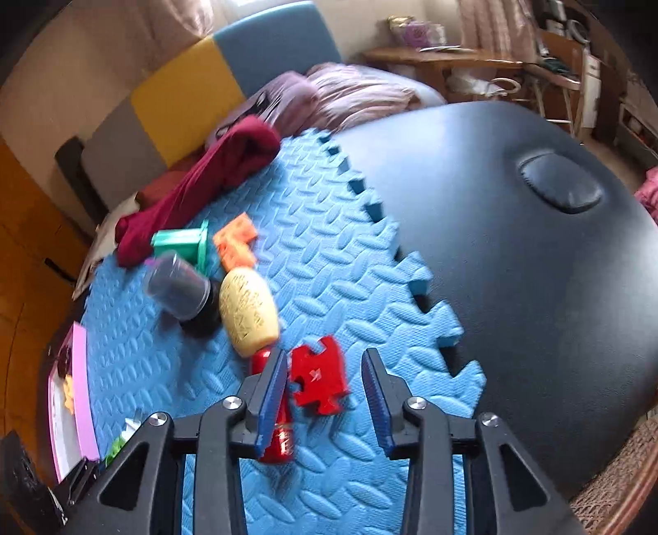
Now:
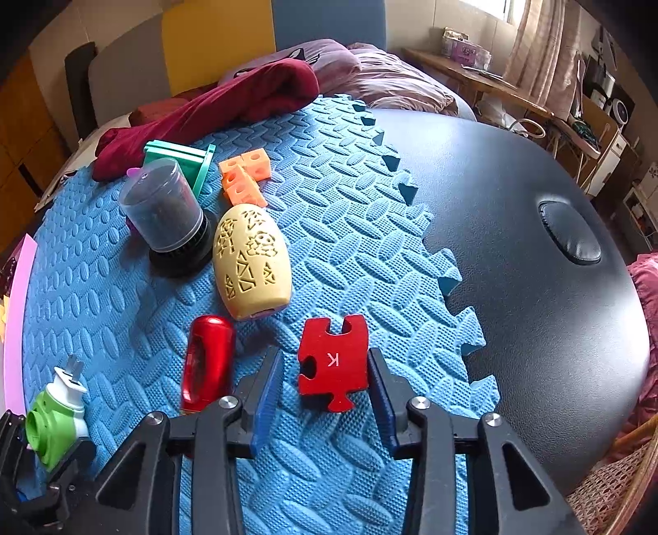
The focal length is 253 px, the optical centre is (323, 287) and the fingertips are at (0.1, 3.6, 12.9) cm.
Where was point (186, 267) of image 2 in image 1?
[208, 326]
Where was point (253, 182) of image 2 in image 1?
[242, 245]
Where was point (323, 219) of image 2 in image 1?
[302, 261]
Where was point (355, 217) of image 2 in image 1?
[327, 250]
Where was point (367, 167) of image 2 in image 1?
[335, 198]
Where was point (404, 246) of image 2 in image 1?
[372, 263]
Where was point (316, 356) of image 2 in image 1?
[302, 375]
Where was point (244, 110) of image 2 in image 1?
[223, 180]
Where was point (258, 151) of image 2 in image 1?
[241, 217]
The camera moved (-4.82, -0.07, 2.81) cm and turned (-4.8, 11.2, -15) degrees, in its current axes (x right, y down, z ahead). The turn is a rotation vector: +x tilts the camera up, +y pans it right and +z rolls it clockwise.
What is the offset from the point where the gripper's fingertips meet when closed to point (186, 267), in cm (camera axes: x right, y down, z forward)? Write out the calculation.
Same point in image 1: (208, 326)
Lens distortion: large, but it mostly cancels out here
With the camera's turn undone = (208, 326) rotated by (4.8, -11.2, 15) degrees = (138, 267)
Disparity in x = 138 − 186 = -48 px
Pixels from centre = 138 − 323 = -185 px
Depth = (focal length × move right − pixels from centre × move ahead) / disparity = (253 × (-4.82) − (-185) × 2.81) / (-48) = (-1219.46 − (-519.85)) / (-48) = -699.61 / (-48) = 14.6 cm
Right of the camera ≈ -8.9 cm
Down from the camera ≈ -1.3 cm
Offset = (right, down, depth) − fingertips = (-8.9, -1.3, 14.6) − (0.1, 3.6, 12.9) = (-9.0, -4.9, 1.7) cm
Between the fingers? no
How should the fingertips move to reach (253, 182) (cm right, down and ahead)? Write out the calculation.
Same point in image 1: (242, 245)
Lens distortion: small
With the camera's turn undone = (242, 245) rotated by (4.8, -11.2, 15) degrees = (200, 190)
Disparity in x = 200 − 253 = -53 px
Pixels from centre = 200 − 323 = -123 px
Depth = (focal length × move right − pixels from centre × move ahead) / disparity = (253 × (-4.82) − (-123) × 2.81) / (-53) = (-1219.46 − (-345.63)) / (-53) = -873.83 / (-53) = 16.5 cm
Right of the camera ≈ -5.0 cm
Down from the camera ≈ -7.5 cm
Offset = (right, down, depth) − fingertips = (-5.0, -7.5, 16.5) − (0.1, 3.6, 12.9) = (-5.1, -11.1, 3.6) cm
Between the fingers? no
